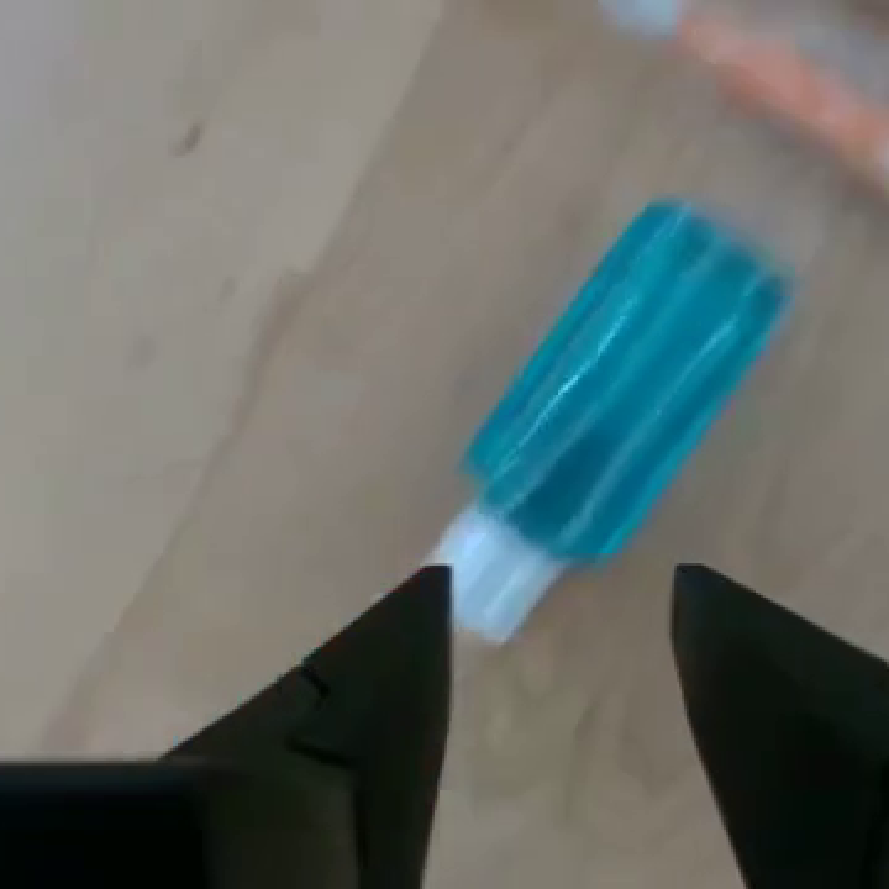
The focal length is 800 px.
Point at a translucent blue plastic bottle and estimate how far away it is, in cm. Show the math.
Pixel: (618, 393)
Edges: (520, 376), (667, 480)
Span in pixels = sqrt((667 - 520)**2 + (480 - 376)**2) = 180 px
Actual span ~ 3.5 cm
Depth = focal length * actual span / span in pixels = 800 * 3.5 / 180 = 15.6 cm
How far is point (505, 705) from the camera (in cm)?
17.0
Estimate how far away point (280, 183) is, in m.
0.170
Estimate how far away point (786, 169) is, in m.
0.169
